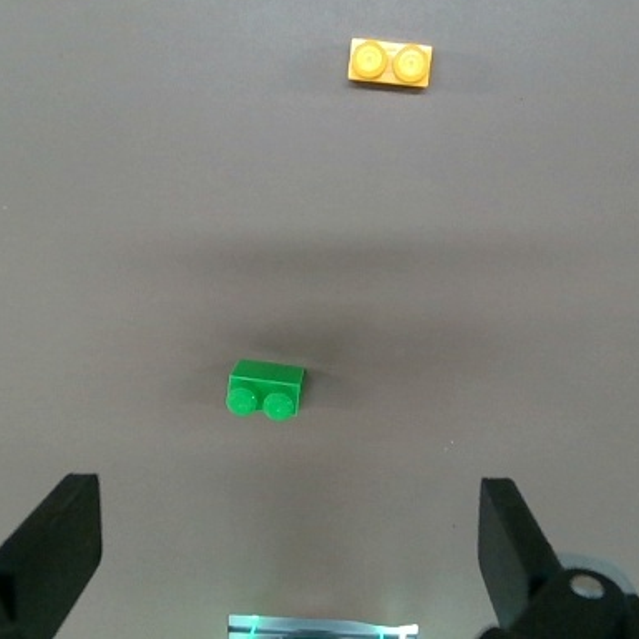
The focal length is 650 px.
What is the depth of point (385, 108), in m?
0.539
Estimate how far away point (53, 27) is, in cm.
53.7
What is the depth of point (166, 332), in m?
0.598
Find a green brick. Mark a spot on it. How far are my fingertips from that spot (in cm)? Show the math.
Where the fingertips would meet: pixel (293, 491), depth: about 16.4 cm
Green brick: pixel (259, 385), depth: about 55.9 cm
Forward = object depth - fingertip depth = 55.9 - 16.4 = 39.5 cm
Right of the fingertips: about -5.4 cm
Down from the fingertips: about 5.8 cm
Total distance = sqrt(forward^2 + right^2 + down^2) = sqrt(39.5^2 + (-5.4)^2 + 5.8^2) = 40.3 cm
